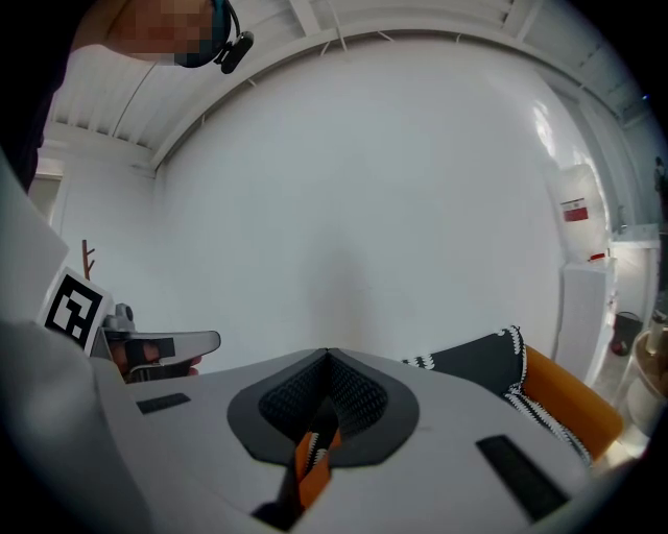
In the depth comparison of the spot at <208, 170> and the spot at <367, 221>, the closer one is the spot at <367, 221>.
The estimated depth of the spot at <464, 178> from the camera is 47.9 cm.
The depth of the spot at <311, 337> is 71.1 cm.
